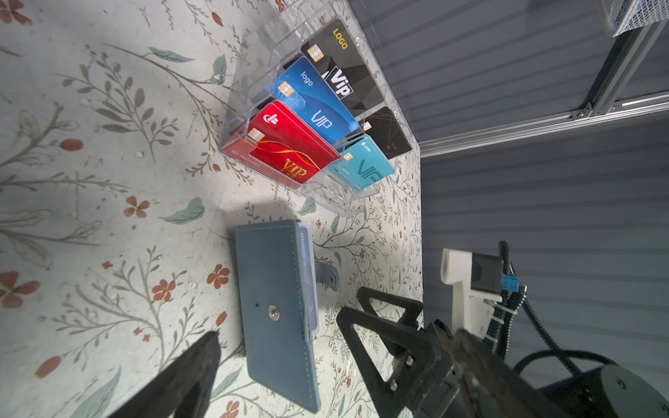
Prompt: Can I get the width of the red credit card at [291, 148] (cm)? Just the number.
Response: 4.8

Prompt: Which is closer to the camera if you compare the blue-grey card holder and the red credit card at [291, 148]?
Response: blue-grey card holder

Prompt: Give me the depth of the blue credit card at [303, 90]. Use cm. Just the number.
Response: 18.3

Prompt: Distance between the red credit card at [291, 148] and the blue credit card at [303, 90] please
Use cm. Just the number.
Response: 4.5

